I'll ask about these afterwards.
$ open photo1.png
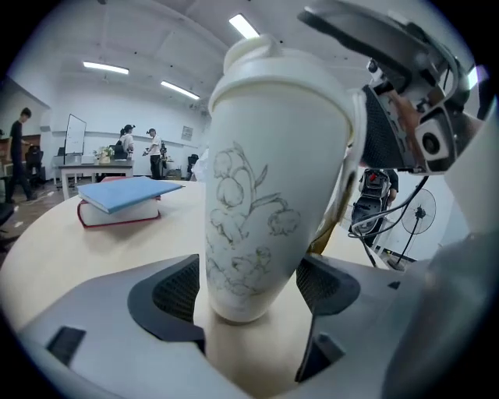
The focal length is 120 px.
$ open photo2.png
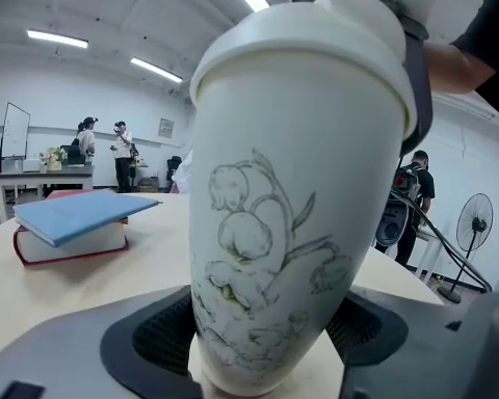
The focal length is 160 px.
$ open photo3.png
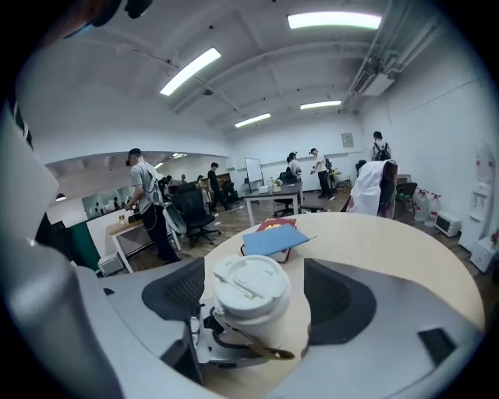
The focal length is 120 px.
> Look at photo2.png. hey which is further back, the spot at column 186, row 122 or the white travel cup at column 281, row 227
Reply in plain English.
the spot at column 186, row 122
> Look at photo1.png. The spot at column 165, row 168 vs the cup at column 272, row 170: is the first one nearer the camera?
no
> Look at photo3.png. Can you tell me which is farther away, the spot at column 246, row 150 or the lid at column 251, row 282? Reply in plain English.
The spot at column 246, row 150, I'd say.
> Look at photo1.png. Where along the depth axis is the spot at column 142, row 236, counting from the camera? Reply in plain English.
I'd estimate 6.3 inches.
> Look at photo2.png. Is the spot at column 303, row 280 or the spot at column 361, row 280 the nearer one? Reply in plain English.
The spot at column 303, row 280, by the look of it.
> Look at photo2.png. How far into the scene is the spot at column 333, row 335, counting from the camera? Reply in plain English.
Roughly 3.3 inches.
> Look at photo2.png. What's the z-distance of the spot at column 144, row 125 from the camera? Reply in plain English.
Around 157.1 inches.
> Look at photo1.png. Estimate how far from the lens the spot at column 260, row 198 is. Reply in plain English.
1.6 inches or so.
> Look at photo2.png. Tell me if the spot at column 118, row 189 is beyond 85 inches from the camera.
yes
